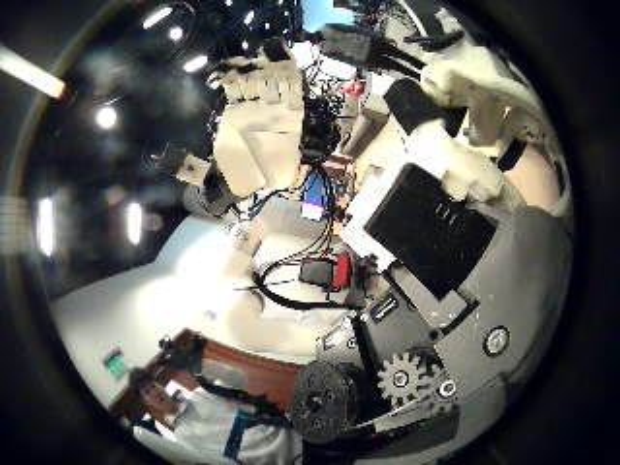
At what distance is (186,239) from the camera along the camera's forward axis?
194.0 centimetres

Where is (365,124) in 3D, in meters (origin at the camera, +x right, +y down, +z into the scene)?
(1.223, -2.117, 2.444)

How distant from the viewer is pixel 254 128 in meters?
0.12

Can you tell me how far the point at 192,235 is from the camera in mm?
2033

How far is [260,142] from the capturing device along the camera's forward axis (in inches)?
5.13

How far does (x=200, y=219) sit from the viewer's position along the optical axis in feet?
7.66

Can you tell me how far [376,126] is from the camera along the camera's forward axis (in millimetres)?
2408

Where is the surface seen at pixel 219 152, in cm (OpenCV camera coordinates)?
(-8.9, -8.1, 12.9)

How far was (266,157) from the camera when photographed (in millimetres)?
137

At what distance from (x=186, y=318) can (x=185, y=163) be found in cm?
178.8

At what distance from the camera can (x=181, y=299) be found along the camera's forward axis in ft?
4.08

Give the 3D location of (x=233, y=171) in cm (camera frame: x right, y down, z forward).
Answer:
(-7.5, -6.0, 13.8)

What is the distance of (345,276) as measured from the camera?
180.9cm
